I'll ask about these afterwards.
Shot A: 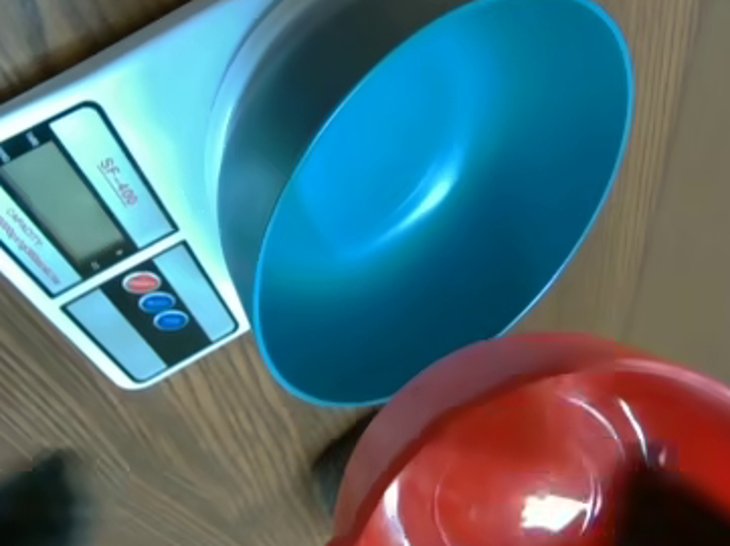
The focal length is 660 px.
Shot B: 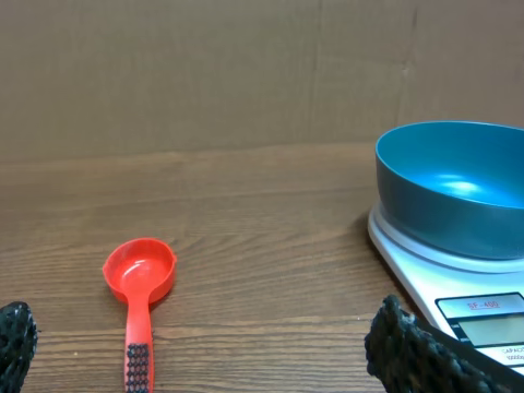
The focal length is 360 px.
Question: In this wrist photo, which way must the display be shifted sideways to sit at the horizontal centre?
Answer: Left.

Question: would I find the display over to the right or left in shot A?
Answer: Left.

